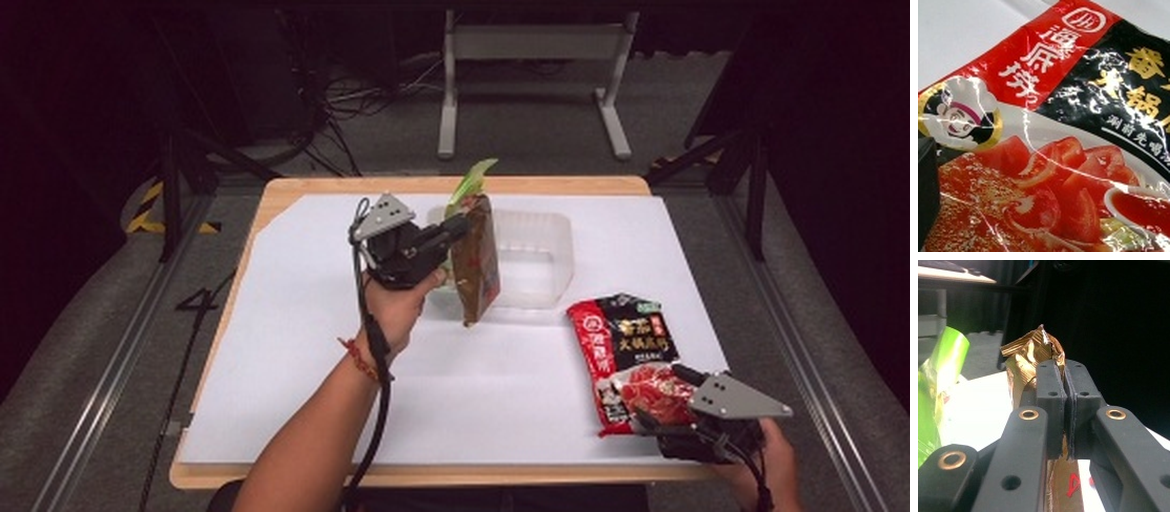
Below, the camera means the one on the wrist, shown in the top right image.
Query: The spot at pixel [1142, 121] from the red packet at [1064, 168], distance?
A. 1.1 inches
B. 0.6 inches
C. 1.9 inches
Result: C
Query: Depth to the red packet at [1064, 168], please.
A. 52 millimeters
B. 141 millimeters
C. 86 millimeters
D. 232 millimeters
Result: B
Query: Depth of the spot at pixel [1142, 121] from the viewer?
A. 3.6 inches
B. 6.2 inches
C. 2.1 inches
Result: B
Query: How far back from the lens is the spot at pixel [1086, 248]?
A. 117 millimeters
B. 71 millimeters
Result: A
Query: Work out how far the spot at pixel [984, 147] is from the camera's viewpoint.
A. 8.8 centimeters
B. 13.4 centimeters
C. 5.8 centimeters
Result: B
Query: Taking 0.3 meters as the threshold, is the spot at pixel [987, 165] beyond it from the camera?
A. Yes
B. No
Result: B
